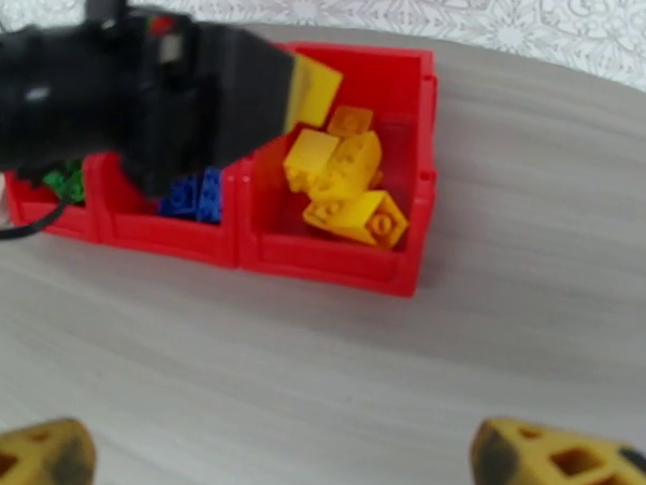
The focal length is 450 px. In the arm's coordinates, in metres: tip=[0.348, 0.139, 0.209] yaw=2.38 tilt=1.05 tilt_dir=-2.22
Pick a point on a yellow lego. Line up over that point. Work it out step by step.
Yellow lego: pixel (313, 147)
Spot straight below the gripper: (351, 467)
Error right in the image ≈ -0.013 m
Error up in the image ≈ 0.227 m
Image right, in the arm's axes = (cos(yaw), sin(yaw)) = (cos(2.38), sin(2.38)) = (-0.724, 0.690)
Image up, in the arm's axes = (-sin(yaw), cos(yaw)) = (-0.690, -0.724)
Move = error right × image right + error up × image up = -0.013 × (-0.724, 0.690) + 0.227 × (-0.690, -0.724) = (-0.147, -0.173) m
New position = tip + move = (0.348, 0.139) + (-0.147, -0.173) = (0.201, -0.034) m
Length of the move = √((-0.147)² + (-0.173)²) = 0.227 m
Lined up before the move (within 0.02 m)? 0.227 ≥ 0.02, so no
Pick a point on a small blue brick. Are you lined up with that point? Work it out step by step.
Small blue brick: pixel (209, 211)
Spot straight below the gripper: (351, 467)
Error right in the image ≈ -0.096 m
Error up in the image ≈ 0.186 m
Image right, in the arm's axes = (cos(yaw), sin(yaw)) = (cos(2.38), sin(2.38)) = (-0.724, 0.690)
Image up, in the arm's axes = (-sin(yaw), cos(yaw)) = (-0.690, -0.724)
Move = error right × image right + error up × image up = -0.096 × (-0.724, 0.690) + 0.186 × (-0.690, -0.724) = (-0.059, -0.201) m
New position = tip + move = (0.348, 0.139) + (-0.059, -0.201) = (0.289, -0.062) m
Length of the move = √((-0.059)² + (-0.201)²) = 0.209 m
Lined up (within 0.02 m)? 0.209 ≥ 0.02, so no
